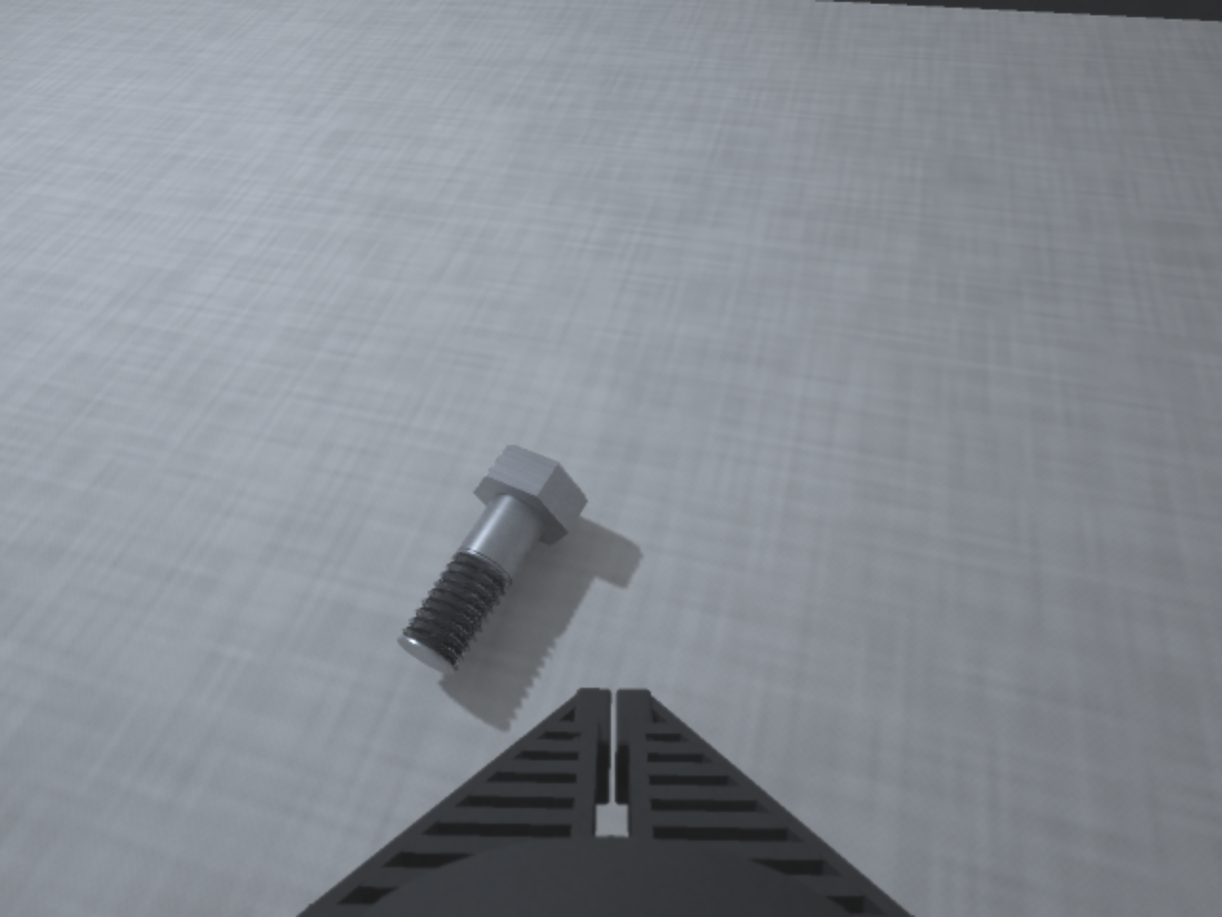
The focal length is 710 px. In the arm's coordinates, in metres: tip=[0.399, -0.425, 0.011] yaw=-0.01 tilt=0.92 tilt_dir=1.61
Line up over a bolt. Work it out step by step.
Bolt: at (493, 553)
Where the gripper would land if it went straight down: (625, 773)
Error right in the image ~ -0.039 m
Error up in the image ~ 0.056 m
Image right, in the arm's axes = (cos(yaw), sin(yaw)) = (cos(-0.01), sin(-0.01)) = (1.000, -0.010)
Image up, in the arm's axes = (-sin(yaw), cos(yaw)) = (0.010, 1.000)
Move = error right * image right + error up * image up = -0.039 * (1.000, -0.010) + 0.056 * (0.010, 1.000) = (-0.038, 0.056) m
Goal = tip + move = (0.399, -0.425) + (-0.038, 0.056) = (0.361, -0.369) m
Length of the move = sqrt((-0.038)**2 + 0.056**2) = 0.068 m
Lined up already (within 0.02 m)? 0.068 >= 0.02, so no
